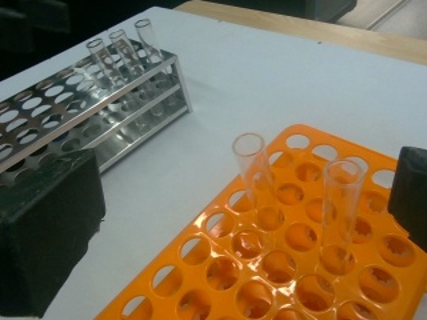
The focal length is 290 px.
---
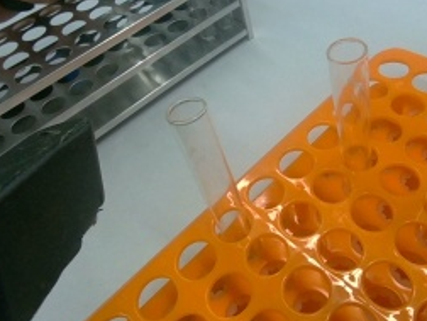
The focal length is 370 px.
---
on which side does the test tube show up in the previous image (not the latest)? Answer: right
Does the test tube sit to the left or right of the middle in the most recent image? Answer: right
